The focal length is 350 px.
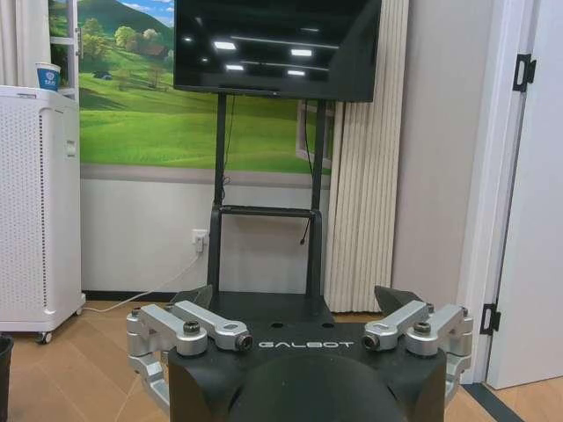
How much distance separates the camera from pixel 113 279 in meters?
1.935

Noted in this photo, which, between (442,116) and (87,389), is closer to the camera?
(87,389)

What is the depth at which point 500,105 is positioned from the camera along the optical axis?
1210 mm

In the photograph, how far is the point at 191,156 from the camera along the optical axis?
73.98 inches

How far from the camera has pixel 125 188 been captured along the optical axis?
1871 mm

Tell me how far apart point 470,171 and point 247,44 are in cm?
111.8

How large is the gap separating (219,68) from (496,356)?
169.3 centimetres

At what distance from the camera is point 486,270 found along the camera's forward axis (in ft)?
4.241

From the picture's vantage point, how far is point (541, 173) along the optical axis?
4.081ft

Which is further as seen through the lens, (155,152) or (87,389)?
(155,152)

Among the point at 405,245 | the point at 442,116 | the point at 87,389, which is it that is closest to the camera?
the point at 87,389

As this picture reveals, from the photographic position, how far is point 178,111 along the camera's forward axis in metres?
1.840

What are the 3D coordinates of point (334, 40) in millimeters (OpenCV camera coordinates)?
(272, -822, 1618)

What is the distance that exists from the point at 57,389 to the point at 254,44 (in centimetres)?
159.8

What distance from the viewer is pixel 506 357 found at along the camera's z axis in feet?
4.344

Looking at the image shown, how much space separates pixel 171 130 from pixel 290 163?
674mm

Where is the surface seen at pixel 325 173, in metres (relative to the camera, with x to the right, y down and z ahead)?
(0.274, -0.224, 1.937)

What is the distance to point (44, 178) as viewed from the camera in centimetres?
137.2

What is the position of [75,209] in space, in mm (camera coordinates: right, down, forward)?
(-947, -18, 1605)

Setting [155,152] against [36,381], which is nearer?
[36,381]

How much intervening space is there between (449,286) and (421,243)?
10.90 inches

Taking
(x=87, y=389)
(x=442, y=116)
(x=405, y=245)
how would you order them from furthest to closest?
(x=405, y=245)
(x=442, y=116)
(x=87, y=389)

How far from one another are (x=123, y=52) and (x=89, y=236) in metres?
1.000
